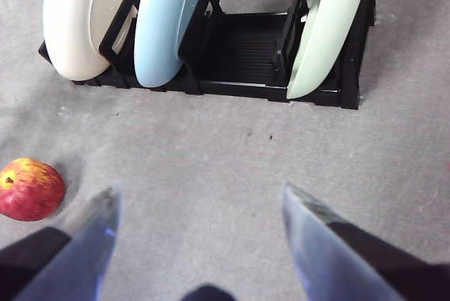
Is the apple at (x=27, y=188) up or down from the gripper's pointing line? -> down
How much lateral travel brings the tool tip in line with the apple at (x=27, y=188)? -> 19.2 centimeters left
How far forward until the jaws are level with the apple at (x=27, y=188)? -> around 22.8 centimeters
